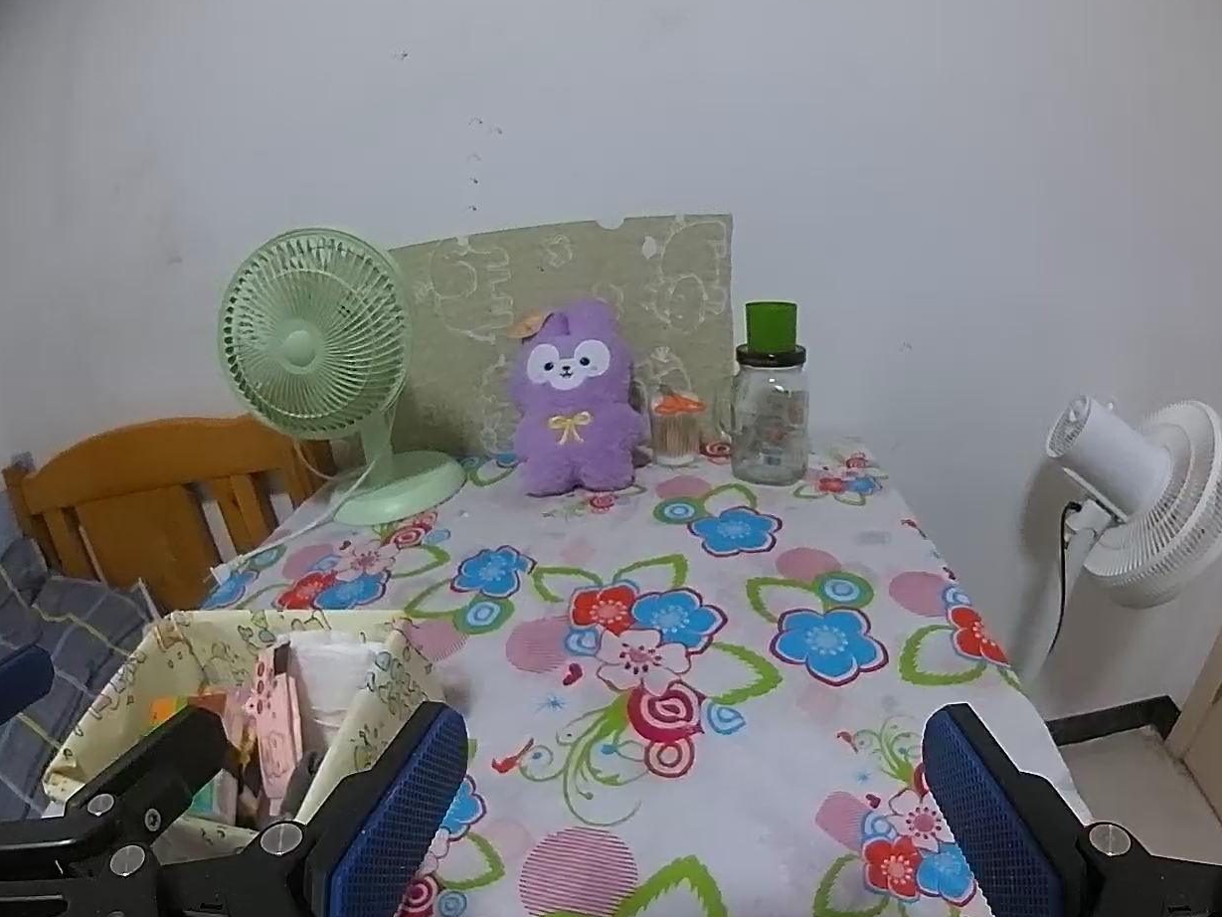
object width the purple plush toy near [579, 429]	127 mm
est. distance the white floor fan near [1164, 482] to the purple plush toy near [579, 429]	701 mm
